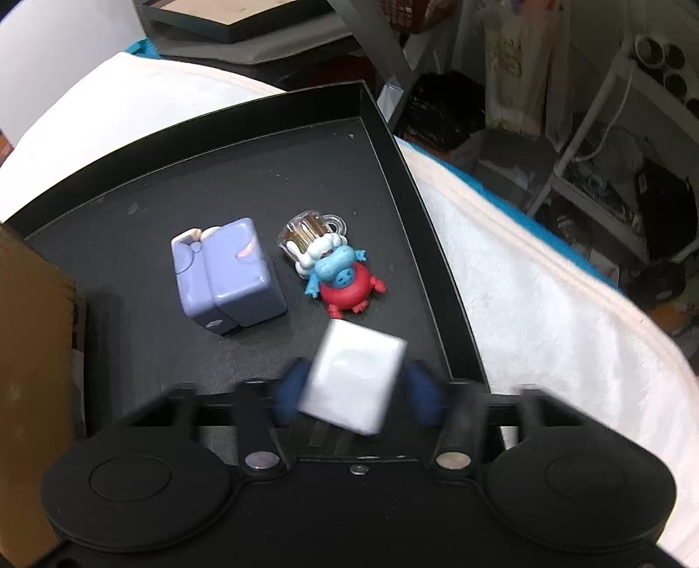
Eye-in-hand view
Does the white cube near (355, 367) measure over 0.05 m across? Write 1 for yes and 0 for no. 0
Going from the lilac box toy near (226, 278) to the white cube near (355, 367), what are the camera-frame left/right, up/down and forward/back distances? right: 0.05 m / down: 0.03 m / back: 0.00 m
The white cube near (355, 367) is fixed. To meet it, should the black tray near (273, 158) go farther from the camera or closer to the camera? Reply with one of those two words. closer
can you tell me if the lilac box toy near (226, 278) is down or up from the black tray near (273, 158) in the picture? down
